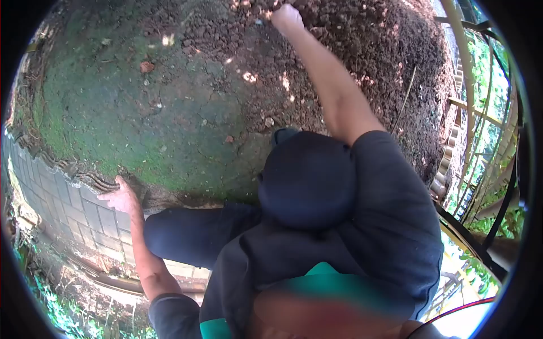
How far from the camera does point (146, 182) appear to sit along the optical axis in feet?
1.471

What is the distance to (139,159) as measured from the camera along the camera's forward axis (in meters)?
0.409

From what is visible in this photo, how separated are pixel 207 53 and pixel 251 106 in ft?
0.653

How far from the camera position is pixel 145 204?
0.414m

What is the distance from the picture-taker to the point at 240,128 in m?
0.468

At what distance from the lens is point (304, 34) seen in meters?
0.259

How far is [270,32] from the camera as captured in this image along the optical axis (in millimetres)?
378

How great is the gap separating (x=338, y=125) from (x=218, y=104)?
30.4 centimetres

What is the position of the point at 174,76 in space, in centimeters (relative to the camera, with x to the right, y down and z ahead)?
(-23.6, -23.3, 35.9)

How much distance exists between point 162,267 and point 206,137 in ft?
1.123

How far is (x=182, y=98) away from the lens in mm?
367

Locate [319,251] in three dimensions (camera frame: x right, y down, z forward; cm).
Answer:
(5.5, 8.5, 15.3)

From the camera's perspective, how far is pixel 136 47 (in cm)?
28.1

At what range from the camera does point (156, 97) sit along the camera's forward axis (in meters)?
0.349

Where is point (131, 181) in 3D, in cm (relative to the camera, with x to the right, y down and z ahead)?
(-42.6, 4.9, 43.0)

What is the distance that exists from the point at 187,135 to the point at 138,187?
0.251 meters
